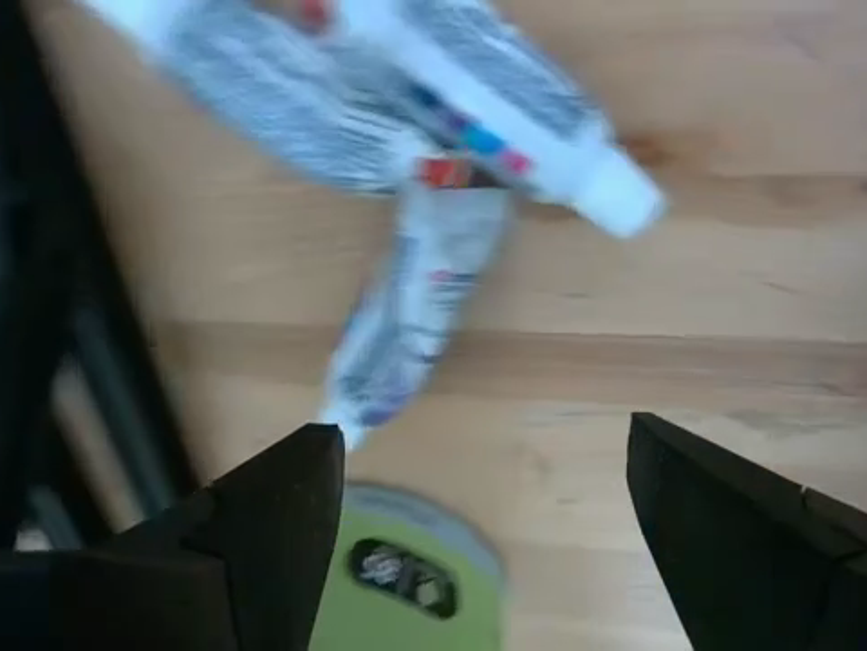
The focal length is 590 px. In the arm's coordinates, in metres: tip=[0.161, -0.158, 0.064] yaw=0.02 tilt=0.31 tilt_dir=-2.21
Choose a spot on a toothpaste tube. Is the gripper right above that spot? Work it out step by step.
Toothpaste tube: at (450, 219)
Where the gripper would land: (515, 250)
Error right in the picture: about -0.018 m
Error up in the picture: about 0.014 m
Picture right, in the arm's axes = (cos(yaw), sin(yaw)) = (cos(0.02), sin(0.02)) = (1.000, 0.020)
Picture up, in the arm's axes = (-sin(yaw), cos(yaw)) = (-0.020, 1.000)
Move = error right * picture right + error up * picture up = -0.018 * (1.000, 0.020) + 0.014 * (-0.020, 1.000) = (-0.018, 0.014) m
Target = tip + move = (0.161, -0.158) + (-0.018, 0.014) = (0.143, -0.144) m
Distance to move = sqrt((-0.018)^2 + 0.014^2) = 0.023 m
Lined up (within 0.02 m)? 0.023 >= 0.02, so no
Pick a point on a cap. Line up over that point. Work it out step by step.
Cap: at (618, 199)
Where the gripper would land: (515, 250)
Error right in the picture: about 0.024 m
Error up in the picture: about 0.024 m
Picture right, in the arm's axes = (cos(yaw), sin(yaw)) = (cos(0.02), sin(0.02)) = (1.000, 0.020)
Picture up, in the arm's axes = (-sin(yaw), cos(yaw)) = (-0.020, 1.000)
Move = error right * picture right + error up * picture up = 0.024 * (1.000, 0.020) + 0.024 * (-0.020, 1.000) = (0.024, 0.024) m
Target = tip + move = (0.161, -0.158) + (0.024, 0.024) = (0.185, -0.134) m
Distance to move = sqrt(0.024^2 + 0.024^2) = 0.034 m
Already lined up (within 0.02 m)? 0.034 >= 0.02, so no
